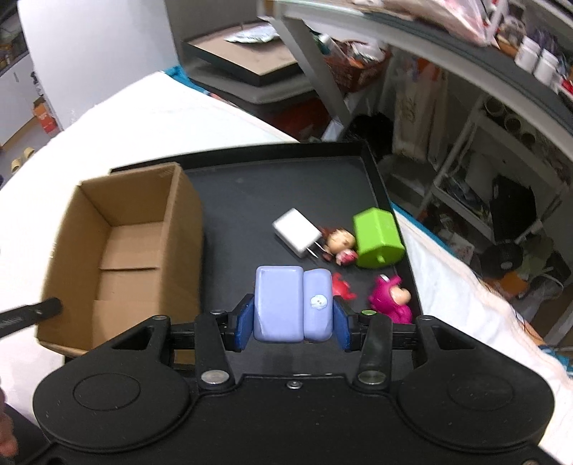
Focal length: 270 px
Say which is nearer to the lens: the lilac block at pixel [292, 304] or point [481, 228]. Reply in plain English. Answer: That's the lilac block at pixel [292, 304].
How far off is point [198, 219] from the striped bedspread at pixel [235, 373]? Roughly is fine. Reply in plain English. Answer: The camera can't see the striped bedspread from here.
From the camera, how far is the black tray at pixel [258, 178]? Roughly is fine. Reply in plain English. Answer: Approximately 35 cm.
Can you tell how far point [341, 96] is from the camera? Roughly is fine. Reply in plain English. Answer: Depth: 56 cm.
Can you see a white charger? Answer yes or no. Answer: yes
